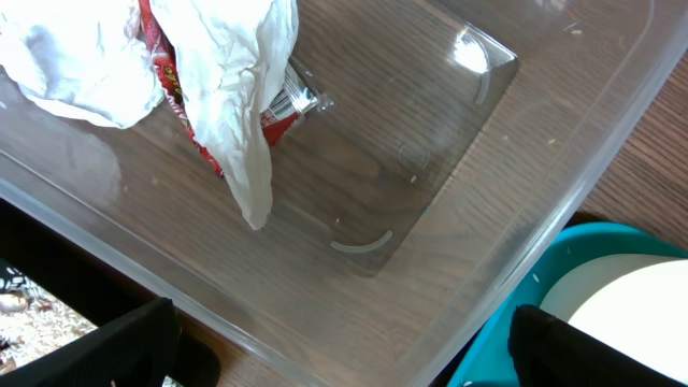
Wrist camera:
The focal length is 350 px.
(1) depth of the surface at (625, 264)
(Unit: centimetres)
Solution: 17.1 cm
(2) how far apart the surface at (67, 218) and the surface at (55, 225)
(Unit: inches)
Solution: 0.4 in
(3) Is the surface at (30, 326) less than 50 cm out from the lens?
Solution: yes
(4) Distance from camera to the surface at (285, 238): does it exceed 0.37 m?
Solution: no
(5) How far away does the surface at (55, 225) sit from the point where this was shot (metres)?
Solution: 0.228 m
